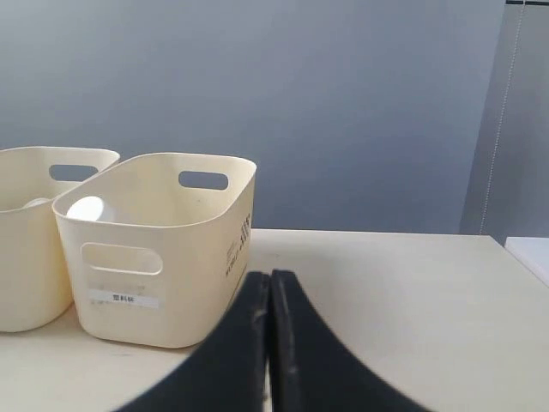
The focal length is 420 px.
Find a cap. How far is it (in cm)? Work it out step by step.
Pixel: (85, 209)
Edge pixels: (69, 209), (112, 209)
Apparent size = 112 − 69 = 43 px
Physical size ≈ 4.0 cm
Depth = focal length × physical size / apparent size = 420 × 4.0 / 43 = 39.1 cm
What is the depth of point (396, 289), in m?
0.565
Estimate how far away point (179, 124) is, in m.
0.968
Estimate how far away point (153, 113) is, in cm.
95.9
